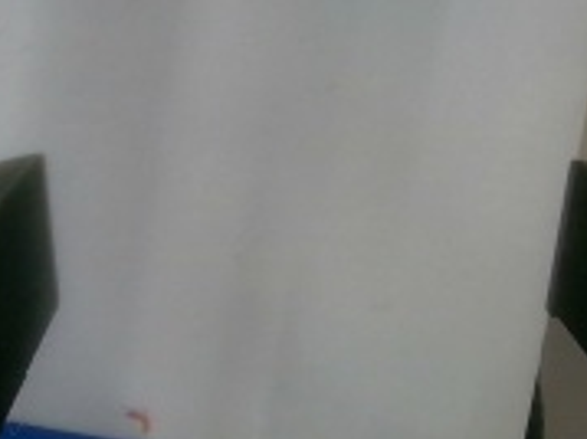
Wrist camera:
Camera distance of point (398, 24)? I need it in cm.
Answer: Point (398, 24) sits 24.9 cm from the camera.
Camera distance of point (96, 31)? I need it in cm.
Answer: Point (96, 31) sits 24.7 cm from the camera.
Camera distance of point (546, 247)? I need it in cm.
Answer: Point (546, 247) sits 26.6 cm from the camera.
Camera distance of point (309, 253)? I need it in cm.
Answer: Point (309, 253) sits 26.4 cm from the camera.
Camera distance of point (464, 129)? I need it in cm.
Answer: Point (464, 129) sits 25.7 cm from the camera.
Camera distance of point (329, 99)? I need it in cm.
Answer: Point (329, 99) sits 25.4 cm from the camera.
